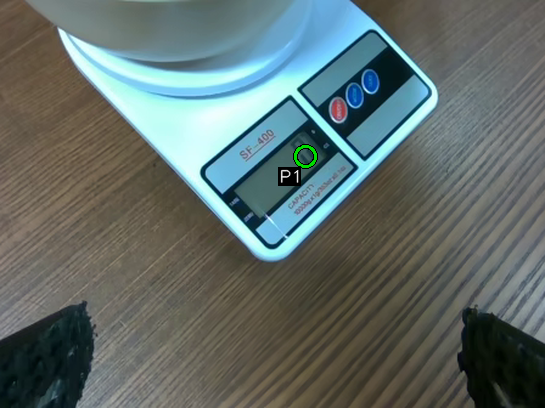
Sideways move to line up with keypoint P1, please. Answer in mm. 12 to the right
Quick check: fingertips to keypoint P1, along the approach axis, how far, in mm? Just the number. 130
